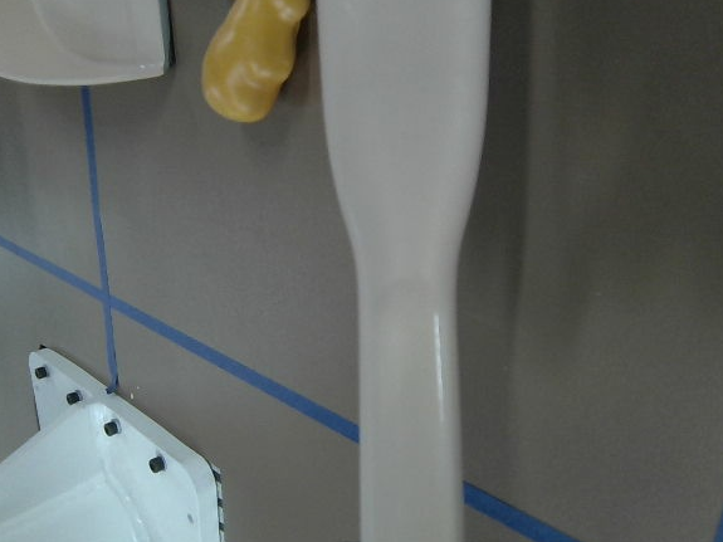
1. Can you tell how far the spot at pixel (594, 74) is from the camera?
0.173 meters
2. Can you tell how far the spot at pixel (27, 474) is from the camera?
0.415 meters
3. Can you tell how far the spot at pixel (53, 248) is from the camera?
0.467 meters
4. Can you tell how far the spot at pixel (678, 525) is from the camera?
0.188 meters
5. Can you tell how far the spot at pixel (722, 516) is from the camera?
0.179 meters
